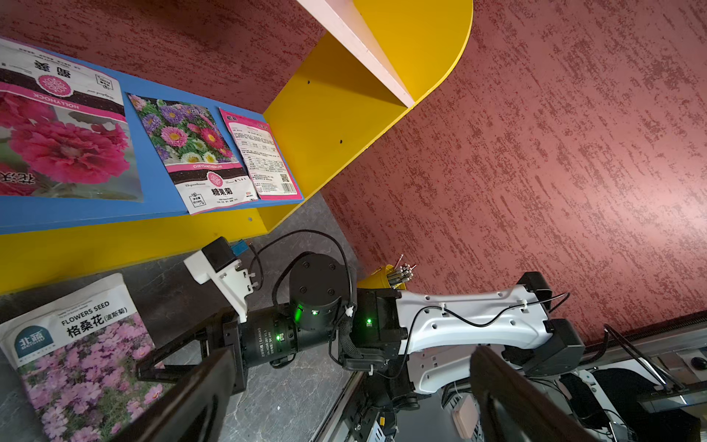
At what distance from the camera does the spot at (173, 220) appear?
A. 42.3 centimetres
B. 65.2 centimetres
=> A
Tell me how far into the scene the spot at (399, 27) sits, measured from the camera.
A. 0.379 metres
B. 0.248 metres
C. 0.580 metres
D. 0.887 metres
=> A
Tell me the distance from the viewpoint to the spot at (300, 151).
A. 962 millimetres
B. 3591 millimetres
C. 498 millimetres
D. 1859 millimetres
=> C
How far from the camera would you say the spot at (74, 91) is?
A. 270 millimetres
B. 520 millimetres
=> A
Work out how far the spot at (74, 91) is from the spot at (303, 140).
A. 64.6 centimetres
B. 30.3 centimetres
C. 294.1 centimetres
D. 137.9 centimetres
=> B
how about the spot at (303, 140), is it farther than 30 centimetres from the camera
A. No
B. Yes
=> B
